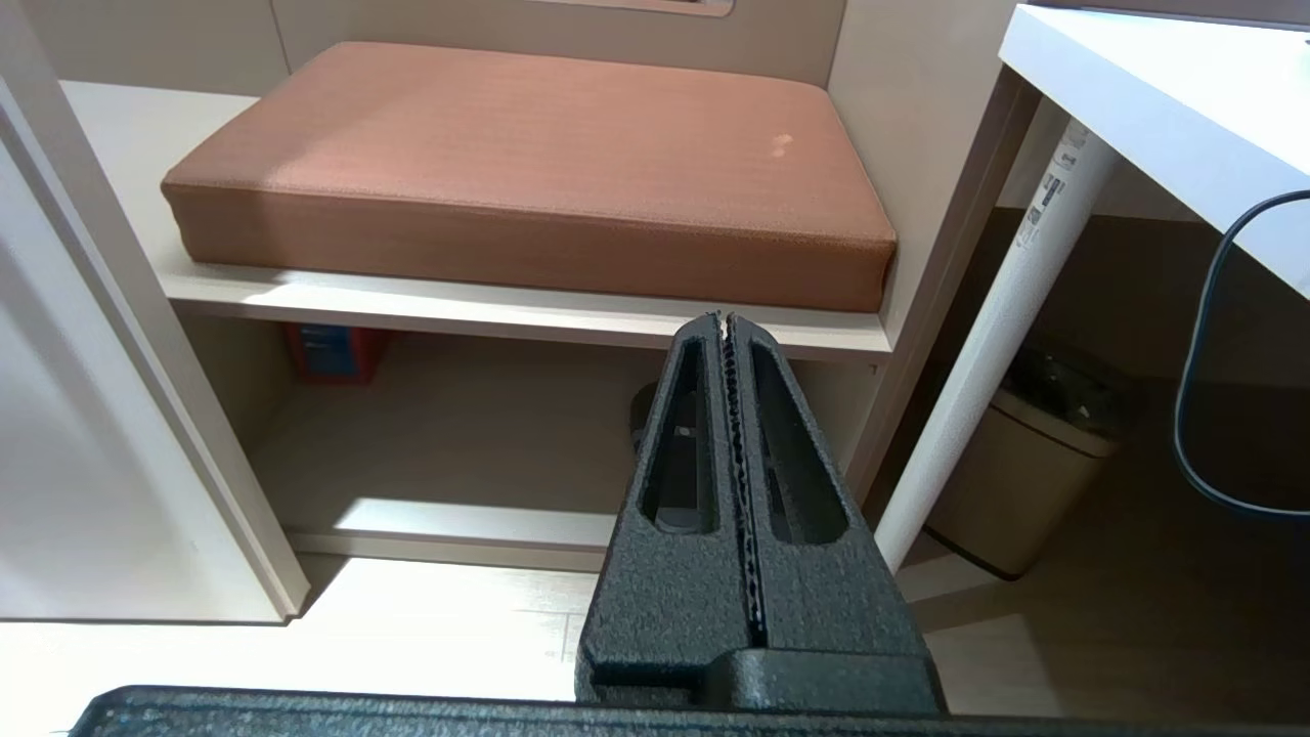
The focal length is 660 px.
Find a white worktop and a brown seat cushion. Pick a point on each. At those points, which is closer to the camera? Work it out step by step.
White worktop: at (1155, 114), depth ≈ 29.7 cm
Brown seat cushion: at (531, 153), depth ≈ 66.7 cm
Compare the depths: 29.7 < 66.7
Answer: white worktop
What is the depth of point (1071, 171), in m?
0.426
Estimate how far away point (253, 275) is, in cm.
63.1
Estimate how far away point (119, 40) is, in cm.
90.7
